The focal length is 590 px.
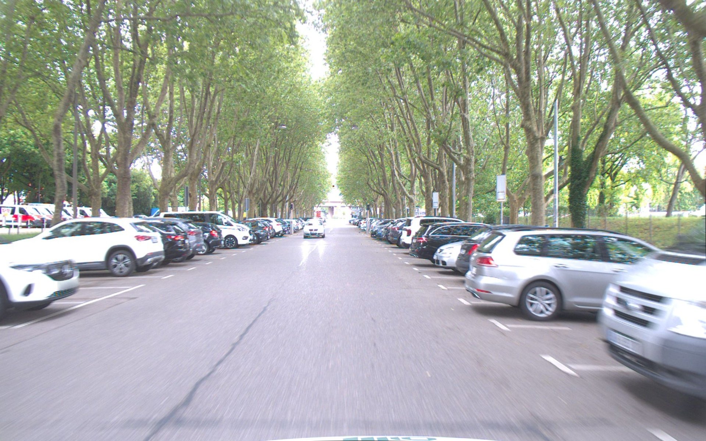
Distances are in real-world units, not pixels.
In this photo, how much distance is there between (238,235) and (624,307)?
27.6 m

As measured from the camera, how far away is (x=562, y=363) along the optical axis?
647 cm

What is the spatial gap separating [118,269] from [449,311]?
10314 mm

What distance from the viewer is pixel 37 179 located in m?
74.3

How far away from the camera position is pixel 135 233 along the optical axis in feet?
54.2

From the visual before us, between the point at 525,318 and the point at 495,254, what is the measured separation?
1087 millimetres

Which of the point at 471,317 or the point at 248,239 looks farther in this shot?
the point at 248,239

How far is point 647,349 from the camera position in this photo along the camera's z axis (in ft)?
15.9

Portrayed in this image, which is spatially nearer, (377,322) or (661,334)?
(661,334)

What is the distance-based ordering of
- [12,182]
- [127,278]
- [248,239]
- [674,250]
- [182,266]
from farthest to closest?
[12,182]
[248,239]
[182,266]
[127,278]
[674,250]

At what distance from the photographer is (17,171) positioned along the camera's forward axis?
7501cm

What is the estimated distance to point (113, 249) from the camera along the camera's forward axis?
53.5 feet

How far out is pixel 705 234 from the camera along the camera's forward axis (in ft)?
18.6

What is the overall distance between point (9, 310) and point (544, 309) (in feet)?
26.6

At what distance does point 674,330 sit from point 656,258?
42.3 inches

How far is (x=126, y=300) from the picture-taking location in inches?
445

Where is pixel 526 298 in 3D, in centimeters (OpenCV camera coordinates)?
(266, 124, 944)

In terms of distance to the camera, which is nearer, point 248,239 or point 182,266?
point 182,266

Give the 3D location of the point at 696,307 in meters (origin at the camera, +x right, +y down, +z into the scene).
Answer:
(2.62, 0.66, 4.59)

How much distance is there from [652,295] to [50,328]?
7826mm

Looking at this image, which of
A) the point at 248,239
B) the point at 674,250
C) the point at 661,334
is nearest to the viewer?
the point at 661,334

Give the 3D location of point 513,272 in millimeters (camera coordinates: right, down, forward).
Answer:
(2474, 847, 9519)

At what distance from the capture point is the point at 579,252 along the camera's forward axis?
1092 centimetres
